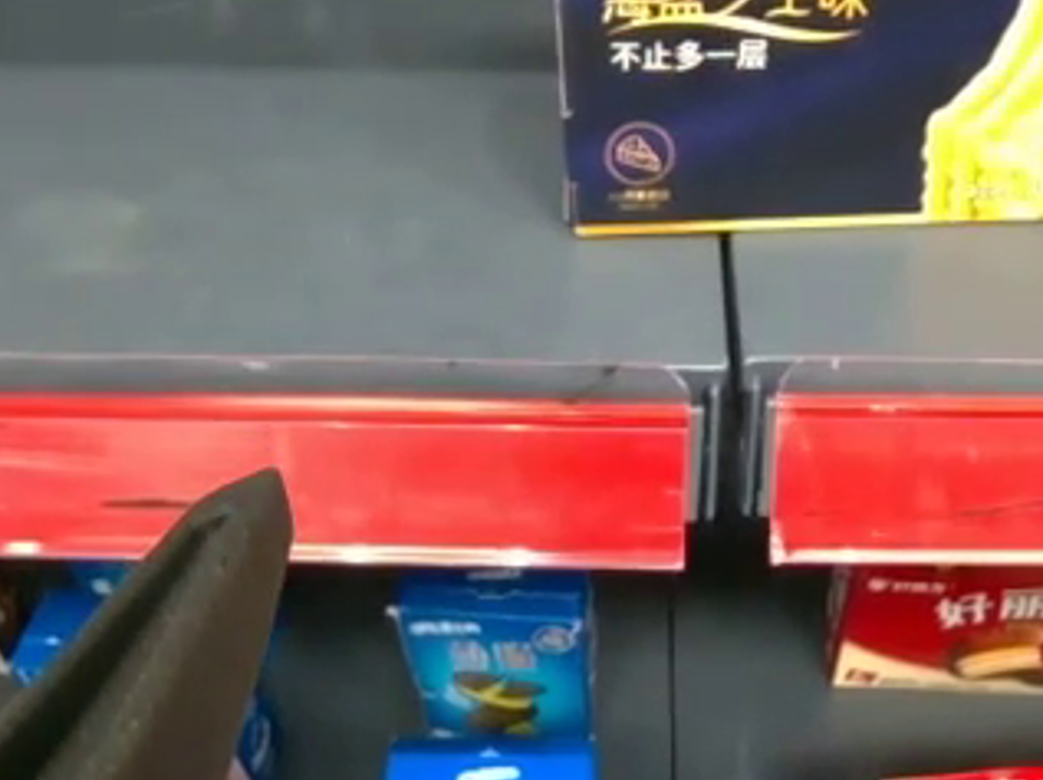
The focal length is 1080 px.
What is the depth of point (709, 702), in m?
0.647
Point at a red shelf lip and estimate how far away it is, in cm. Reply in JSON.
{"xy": [926, 478], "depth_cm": 24.0}
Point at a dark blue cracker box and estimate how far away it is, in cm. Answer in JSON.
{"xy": [495, 630], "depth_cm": 54.7}
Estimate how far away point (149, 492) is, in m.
0.250
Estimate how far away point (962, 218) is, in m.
0.270
